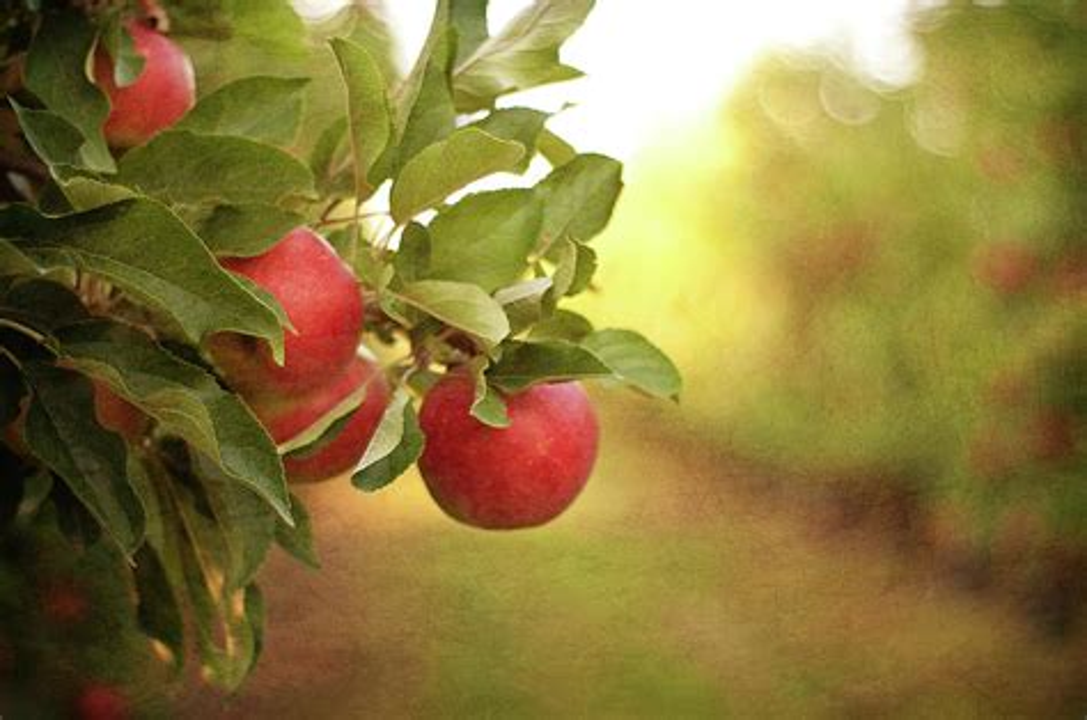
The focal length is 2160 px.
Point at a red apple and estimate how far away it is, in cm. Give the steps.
Pixel: (507, 455)
Opposite edges: (420, 459), (595, 448)
Apparent size = √((595 − 420)² + (459 − 448)²) = 175 px
True size ≈ 7.4 cm
Depth = focal length × true size / apparent size = 2160 × 7.4 / 175 = 91.3 cm
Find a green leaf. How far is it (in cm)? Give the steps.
Pixel: (180, 402)
Opposite edges: (76, 324), (290, 507)
Apparent size = √((290 − 76)² + (507 − 324)²) = 282 px
True size ≈ 10.4 cm
Depth = focal length × true size / apparent size = 2160 × 10.4 / 282 = 79.7 cm
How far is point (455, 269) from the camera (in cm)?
86.6
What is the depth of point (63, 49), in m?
0.92
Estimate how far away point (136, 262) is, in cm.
78.2
